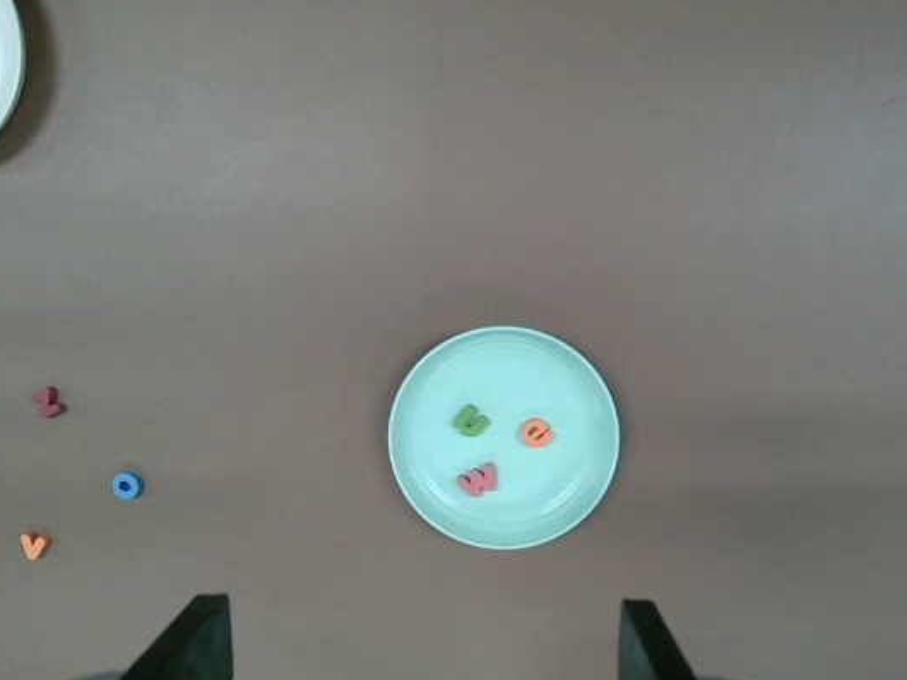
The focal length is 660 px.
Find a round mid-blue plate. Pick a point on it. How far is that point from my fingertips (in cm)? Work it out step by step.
Where the fingertips would meet: at (431, 614), depth ≈ 16.4 cm
Round mid-blue plate: at (514, 374), depth ≈ 57.5 cm
Ahead = object depth − fingertip depth = 57.5 − 16.4 = 41.1 cm
Right of the fingertips ≈ 4.5 cm
Down from the fingertips ≈ -5.8 cm
Straight-line distance = √(ahead² + right² + down²) = √(41.1² + 4.5² + (-5.8)²) = 41.8 cm
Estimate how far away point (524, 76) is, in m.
0.54
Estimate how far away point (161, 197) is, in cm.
56.8
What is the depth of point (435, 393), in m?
0.58
